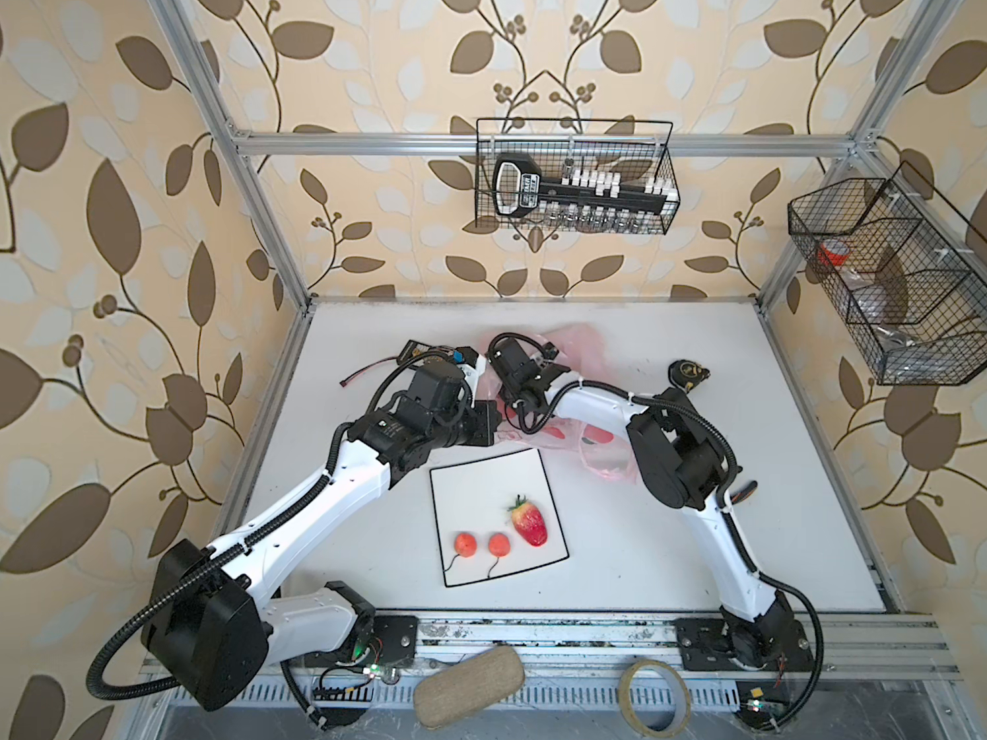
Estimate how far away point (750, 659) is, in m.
0.66
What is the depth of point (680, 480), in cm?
58.8
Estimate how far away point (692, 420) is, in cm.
61.7
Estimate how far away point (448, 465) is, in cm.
94.5
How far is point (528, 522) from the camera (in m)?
0.83
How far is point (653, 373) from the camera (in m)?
1.09
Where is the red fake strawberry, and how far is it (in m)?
(530, 524), 0.828 m
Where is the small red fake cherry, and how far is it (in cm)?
(499, 544), 81.5 cm
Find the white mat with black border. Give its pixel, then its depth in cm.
(465, 491), 118.5 cm
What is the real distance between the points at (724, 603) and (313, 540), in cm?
54.7
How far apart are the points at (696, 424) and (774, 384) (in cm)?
57.8
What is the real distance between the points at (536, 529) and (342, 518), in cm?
40.9
